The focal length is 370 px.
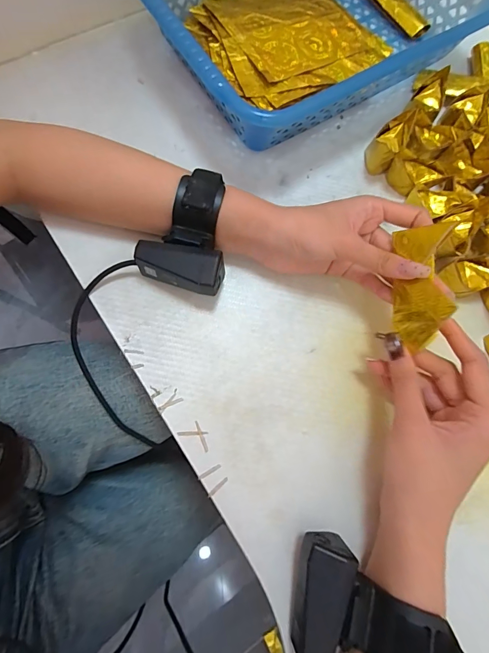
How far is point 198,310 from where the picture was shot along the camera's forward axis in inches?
12.67

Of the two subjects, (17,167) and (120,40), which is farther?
(120,40)

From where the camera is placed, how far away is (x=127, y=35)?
354mm

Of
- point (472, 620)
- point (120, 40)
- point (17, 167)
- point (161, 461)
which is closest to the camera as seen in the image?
point (17, 167)

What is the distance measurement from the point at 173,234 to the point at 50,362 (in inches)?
9.05

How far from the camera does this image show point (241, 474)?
0.30 m

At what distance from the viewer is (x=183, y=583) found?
96.7 centimetres

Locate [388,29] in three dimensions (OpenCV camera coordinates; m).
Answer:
(0.167, -0.345, 0.388)

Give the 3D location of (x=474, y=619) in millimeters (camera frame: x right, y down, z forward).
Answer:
(164, 204, 299)

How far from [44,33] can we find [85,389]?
0.35 m

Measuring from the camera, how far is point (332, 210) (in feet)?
0.93

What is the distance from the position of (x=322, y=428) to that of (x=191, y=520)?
0.28 metres

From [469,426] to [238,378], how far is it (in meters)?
0.16

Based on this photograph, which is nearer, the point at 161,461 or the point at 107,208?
the point at 107,208

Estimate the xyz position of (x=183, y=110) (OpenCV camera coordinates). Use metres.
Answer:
(-0.062, -0.221, 0.352)

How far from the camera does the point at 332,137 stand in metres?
0.36

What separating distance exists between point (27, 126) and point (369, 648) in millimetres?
422

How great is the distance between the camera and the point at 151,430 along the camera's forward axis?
394mm

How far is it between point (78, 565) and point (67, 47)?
555mm

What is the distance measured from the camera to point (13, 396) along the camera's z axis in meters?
0.40

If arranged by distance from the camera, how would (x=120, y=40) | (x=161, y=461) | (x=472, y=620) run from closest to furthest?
(x=472, y=620)
(x=120, y=40)
(x=161, y=461)

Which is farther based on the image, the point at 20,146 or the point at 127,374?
the point at 127,374

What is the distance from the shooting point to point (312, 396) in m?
0.32
